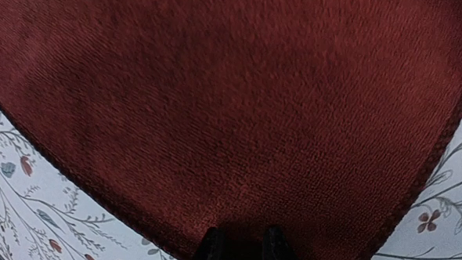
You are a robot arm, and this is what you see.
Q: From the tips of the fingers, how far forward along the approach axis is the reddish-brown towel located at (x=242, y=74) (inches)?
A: Close to 0.7 in.
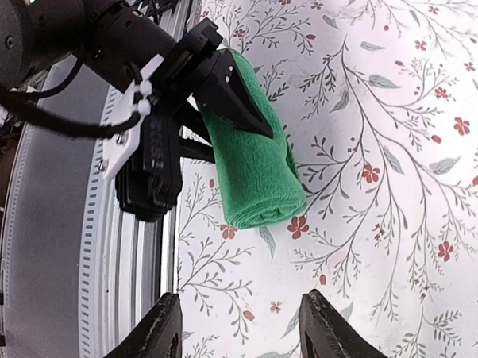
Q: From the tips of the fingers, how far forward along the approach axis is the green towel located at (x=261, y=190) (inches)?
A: Close to 3.4 in.
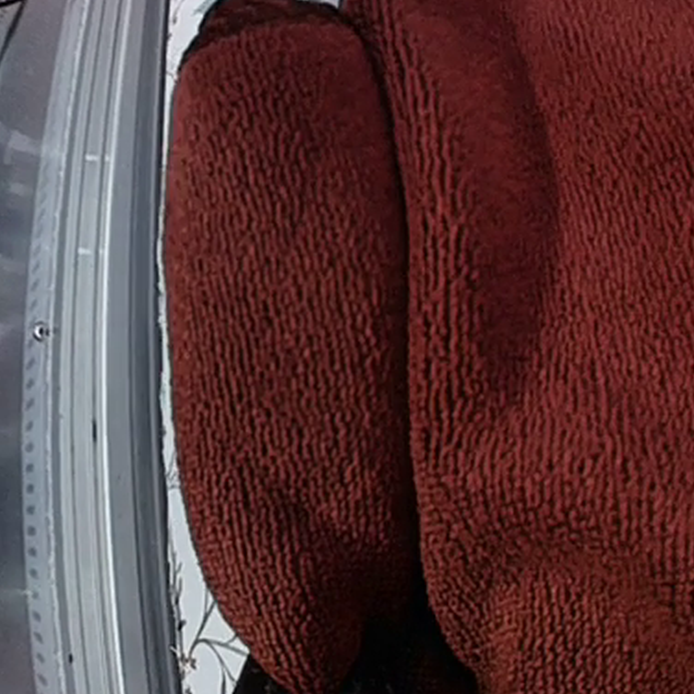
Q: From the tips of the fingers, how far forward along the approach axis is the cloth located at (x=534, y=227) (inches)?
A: Close to 0.6 in.
